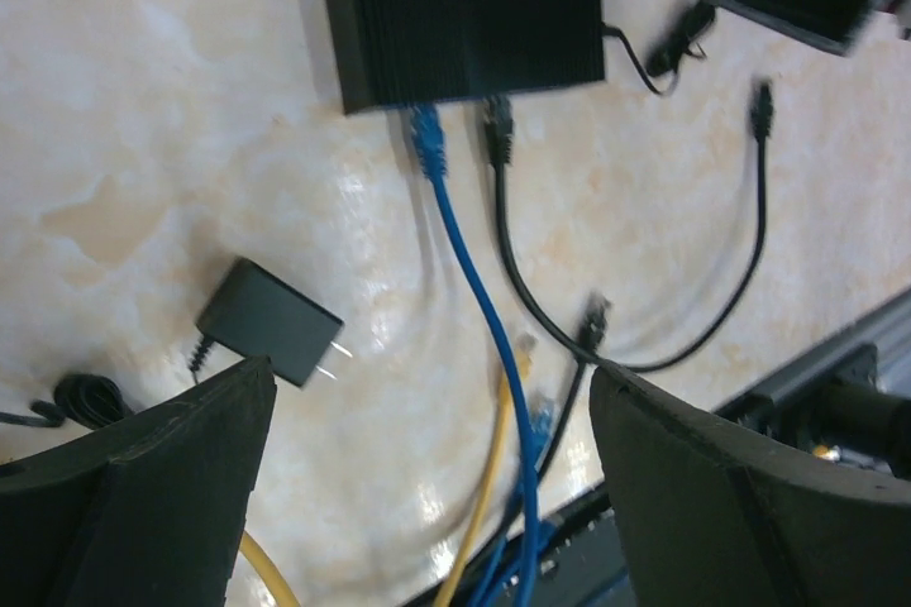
Counting only the direction the gripper points, the black plug at pixel column 258, row 319 is ahead of the jaw tips by 2.1 inches.
Relative to the jaws, the side-to-side position of the black plug at pixel column 258, row 319 is 2.6 inches to the left.
